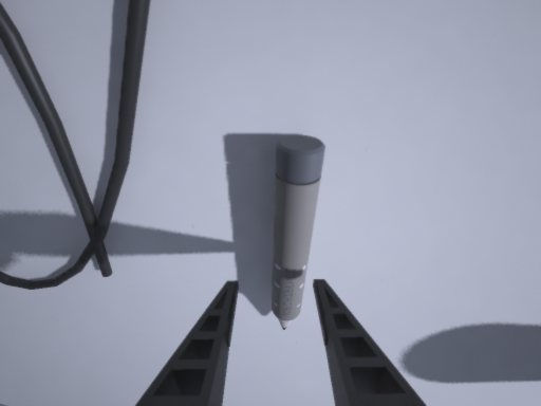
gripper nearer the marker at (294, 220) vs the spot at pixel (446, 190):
The marker at (294, 220)
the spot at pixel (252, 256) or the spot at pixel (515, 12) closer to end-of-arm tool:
The spot at pixel (252, 256)
